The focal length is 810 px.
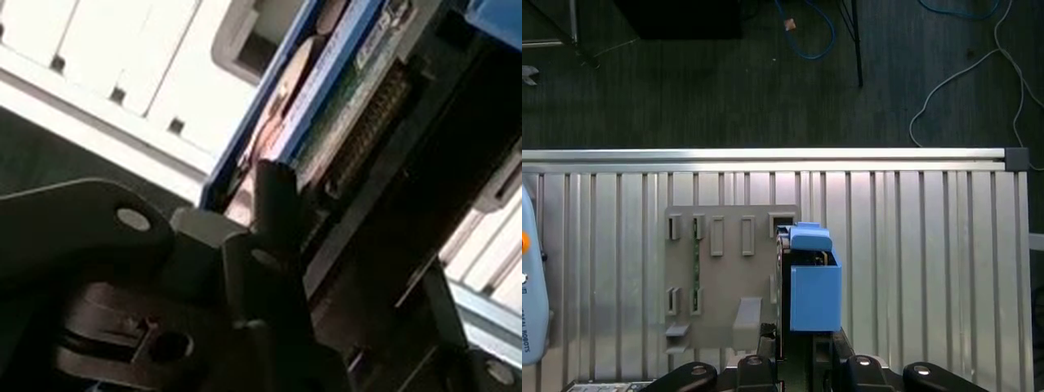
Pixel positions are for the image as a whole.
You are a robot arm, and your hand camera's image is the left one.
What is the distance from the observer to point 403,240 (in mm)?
136

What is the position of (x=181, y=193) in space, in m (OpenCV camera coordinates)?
(-0.052, 0.000, 0.532)

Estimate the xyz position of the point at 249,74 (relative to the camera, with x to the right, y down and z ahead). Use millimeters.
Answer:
(-7, -67, 468)

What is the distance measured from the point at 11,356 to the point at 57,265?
0.043ft

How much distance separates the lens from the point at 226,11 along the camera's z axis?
1.594 feet

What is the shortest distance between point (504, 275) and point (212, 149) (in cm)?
21.5

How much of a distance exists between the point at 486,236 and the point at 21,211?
467mm

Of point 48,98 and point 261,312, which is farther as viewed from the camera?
point 48,98

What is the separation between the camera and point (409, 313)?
0.431 feet

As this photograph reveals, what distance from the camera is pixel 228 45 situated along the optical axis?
0.48 meters

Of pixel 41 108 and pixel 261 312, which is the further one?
pixel 41 108

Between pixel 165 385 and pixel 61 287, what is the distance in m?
0.02

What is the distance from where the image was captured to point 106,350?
0.11m

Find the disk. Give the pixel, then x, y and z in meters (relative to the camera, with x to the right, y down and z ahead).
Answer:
(409,52), at (0.025, -0.024, 0.140)

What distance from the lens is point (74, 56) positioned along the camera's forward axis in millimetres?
503

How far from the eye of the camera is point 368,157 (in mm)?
141

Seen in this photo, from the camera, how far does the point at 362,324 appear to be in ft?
0.44
